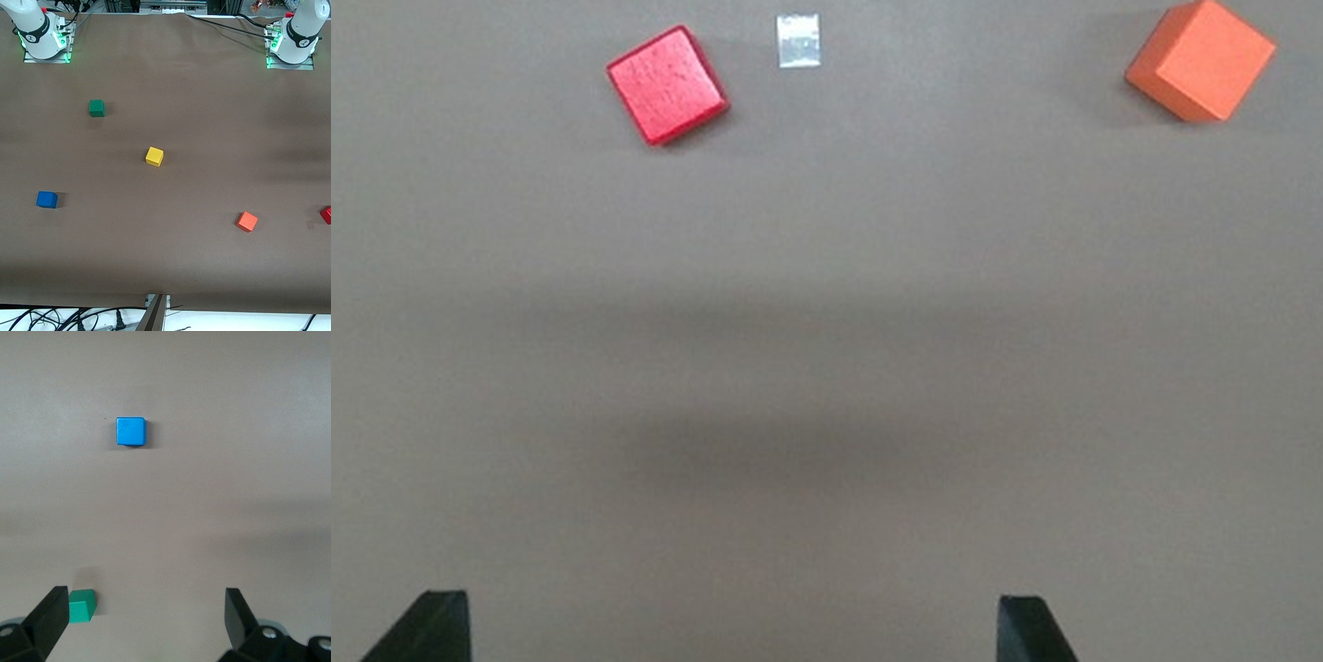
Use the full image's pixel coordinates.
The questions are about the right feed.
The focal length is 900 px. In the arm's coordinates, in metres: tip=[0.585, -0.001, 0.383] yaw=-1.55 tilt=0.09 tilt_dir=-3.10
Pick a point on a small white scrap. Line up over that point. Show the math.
Small white scrap: at (798, 44)
Going straight down, the gripper lands at: (775, 263)
Offset right in the picture ≈ 0.018 m
Offset up in the picture ≈ 0.131 m
Picture right, in the arm's axes = (cos(yaw), sin(yaw)) = (cos(-1.55), sin(-1.55)) = (0.021, -1.000)
Picture up, in the arm's axes = (-sin(yaw), cos(yaw)) = (1.000, 0.021)
Move = offset right · picture right + offset up · picture up = 0.018 · (0.021, -1.000) + 0.131 · (1.000, 0.021) = (0.131, -0.015) m
New position = tip + move = (0.585, -0.001) + (0.131, -0.015) = (0.716, -0.016) m
Length of the move = √(0.131² + (-0.015)²) = 0.132 m
Already lined up (within 0.02 m)? 0.132 ≥ 0.02, so no
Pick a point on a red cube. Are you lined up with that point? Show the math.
Red cube: at (667, 86)
Going straight down, the gripper lands at: (775, 263)
Offset right in the picture ≈ -0.055 m
Offset up in the picture ≈ 0.106 m
Picture right, in the arm's axes = (cos(yaw), sin(yaw)) = (cos(-1.55), sin(-1.55)) = (0.021, -1.000)
Picture up, in the arm's axes = (-sin(yaw), cos(yaw)) = (1.000, 0.021)
Move = offset right · picture right + offset up · picture up = -0.055 · (0.021, -1.000) + 0.106 · (1.000, 0.021) = (0.105, 0.057) m
New position = tip + move = (0.585, -0.001) + (0.105, 0.057) = (0.690, 0.056) m
Length of the move = √(0.105² + 0.057²) = 0.119 m
Lined up (within 0.02 m)? 0.119 ≥ 0.02, so no
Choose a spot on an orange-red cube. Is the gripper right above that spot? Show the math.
Orange-red cube: at (1199, 61)
Going straight down, the gripper lands at: (775, 263)
Offset right in the picture ≈ 0.234 m
Offset up in the picture ≈ 0.115 m
Picture right, in the arm's axes = (cos(yaw), sin(yaw)) = (cos(-1.55), sin(-1.55)) = (0.021, -1.000)
Picture up, in the arm's axes = (-sin(yaw), cos(yaw)) = (1.000, 0.021)
Move = offset right · picture right + offset up · picture up = 0.234 · (0.021, -1.000) + 0.115 · (1.000, 0.021) = (0.120, -0.232) m
New position = tip + move = (0.585, -0.001) + (0.120, -0.232) = (0.705, -0.233) m
Length of the move = √(0.120² + (-0.232)²) = 0.261 m
Lined up (within 0.02 m)? 0.261 ≥ 0.02, so no
